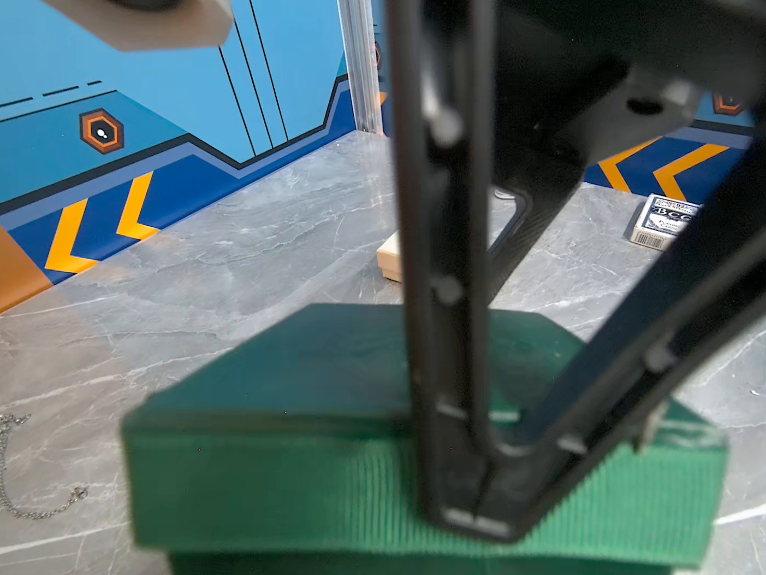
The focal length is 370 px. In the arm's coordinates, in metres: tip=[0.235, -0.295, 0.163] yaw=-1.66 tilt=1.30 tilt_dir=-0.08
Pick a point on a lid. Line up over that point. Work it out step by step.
Lid: pixel (311, 488)
Spot straight below the gripper: (427, 529)
Error right in the image ≈ -0.016 m
Error up in the image ≈ -0.012 m (as if seen from straight overhead; perspective puts the point's pixel above the landing spot)
Image right, in the arm's axes = (cos(yaw), sin(yaw)) = (cos(-1.66), sin(-1.66)) = (-0.089, -0.996)
Image up, in the arm's axes = (-sin(yaw), cos(yaw)) = (0.996, -0.089)
Move = error right × image right + error up × image up = -0.016 × (-0.089, -0.996) + (-0.012) × (0.996, -0.089) = (-0.011, 0.017) m
Goal = tip + move = (0.235, -0.295) + (-0.011, 0.017) = (0.224, -0.278) m
Length of the move = √((-0.011)² + 0.017²) = 0.02025 m
Lined up already (within 0.02 m)? 0.02025 ≥ 0.02, so no
